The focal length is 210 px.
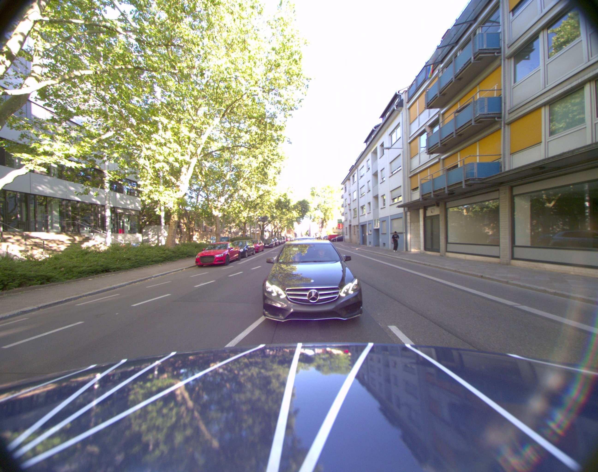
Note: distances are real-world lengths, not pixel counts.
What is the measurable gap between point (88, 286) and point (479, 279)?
14.5 metres

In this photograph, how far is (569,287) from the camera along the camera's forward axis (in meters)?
5.94

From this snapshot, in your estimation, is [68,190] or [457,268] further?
[68,190]

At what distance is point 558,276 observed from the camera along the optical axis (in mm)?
7150

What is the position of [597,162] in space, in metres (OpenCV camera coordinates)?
(8.71, -2.22, 6.16)

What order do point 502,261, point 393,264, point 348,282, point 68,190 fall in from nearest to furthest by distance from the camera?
point 348,282 < point 502,261 < point 393,264 < point 68,190

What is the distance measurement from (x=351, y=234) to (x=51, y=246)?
1454 inches

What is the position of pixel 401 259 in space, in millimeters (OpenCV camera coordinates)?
(6732, 1383, 13940)

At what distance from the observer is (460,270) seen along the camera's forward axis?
30.4 feet

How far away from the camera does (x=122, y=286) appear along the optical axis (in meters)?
7.87

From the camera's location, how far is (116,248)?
11991 millimetres

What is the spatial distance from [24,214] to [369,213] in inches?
1301

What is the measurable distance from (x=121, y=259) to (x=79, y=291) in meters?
4.07

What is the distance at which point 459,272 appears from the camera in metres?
8.73

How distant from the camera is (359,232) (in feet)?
106

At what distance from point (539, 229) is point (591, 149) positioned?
9.97 metres

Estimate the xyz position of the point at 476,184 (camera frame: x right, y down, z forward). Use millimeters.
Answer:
(7596, -2331, 9067)

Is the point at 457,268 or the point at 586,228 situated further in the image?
the point at 586,228

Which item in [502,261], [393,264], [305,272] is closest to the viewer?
[305,272]

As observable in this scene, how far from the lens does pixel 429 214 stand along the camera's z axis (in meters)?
14.5

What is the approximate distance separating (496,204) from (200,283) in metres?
14.0

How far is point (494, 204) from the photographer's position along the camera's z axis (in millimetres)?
10254

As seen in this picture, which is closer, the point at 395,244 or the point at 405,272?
the point at 405,272
